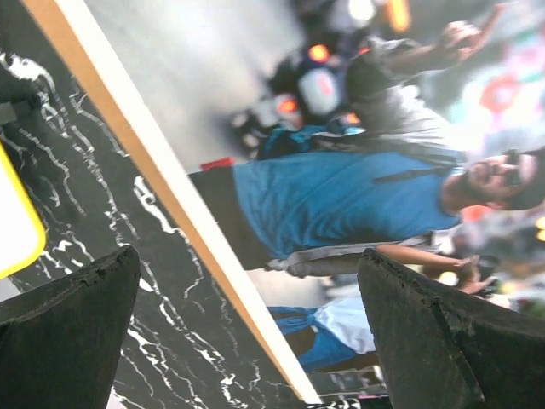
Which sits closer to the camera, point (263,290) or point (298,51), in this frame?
point (298,51)
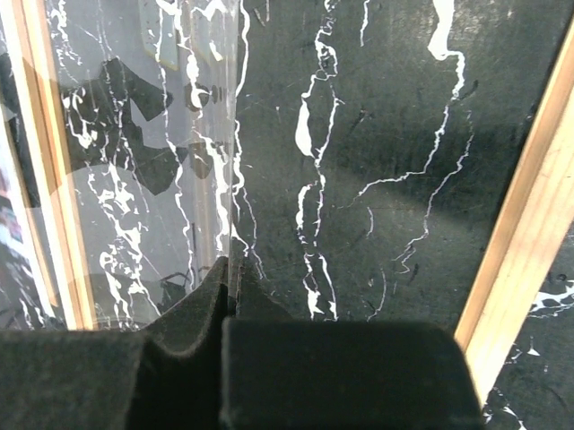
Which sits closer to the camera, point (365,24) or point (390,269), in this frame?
point (365,24)
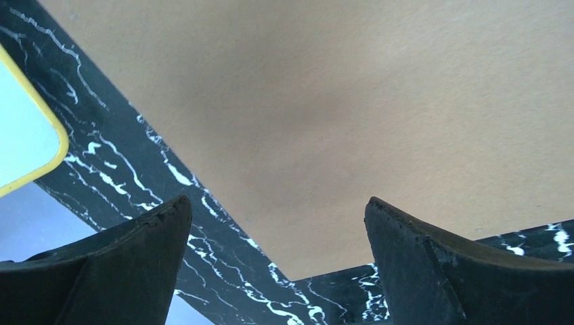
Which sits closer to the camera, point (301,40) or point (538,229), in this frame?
point (301,40)
